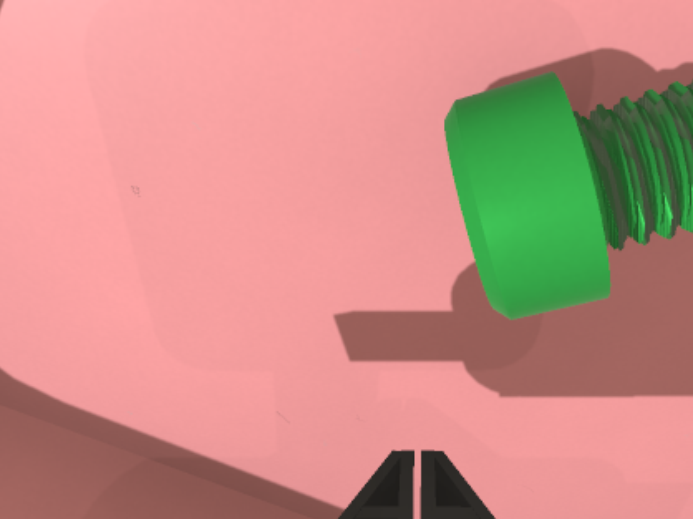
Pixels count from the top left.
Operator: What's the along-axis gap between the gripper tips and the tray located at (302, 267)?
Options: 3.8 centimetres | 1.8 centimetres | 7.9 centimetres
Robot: 1.8 centimetres
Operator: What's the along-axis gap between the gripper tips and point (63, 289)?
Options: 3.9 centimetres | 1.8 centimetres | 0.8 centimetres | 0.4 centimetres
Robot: 1.8 centimetres
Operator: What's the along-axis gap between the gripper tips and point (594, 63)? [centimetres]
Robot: 1.0 centimetres.
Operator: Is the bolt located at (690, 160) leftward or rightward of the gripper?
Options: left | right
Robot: right
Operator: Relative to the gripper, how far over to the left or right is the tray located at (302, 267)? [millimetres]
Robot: Left: 17 millimetres.
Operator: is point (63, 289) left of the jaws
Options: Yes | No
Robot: Yes
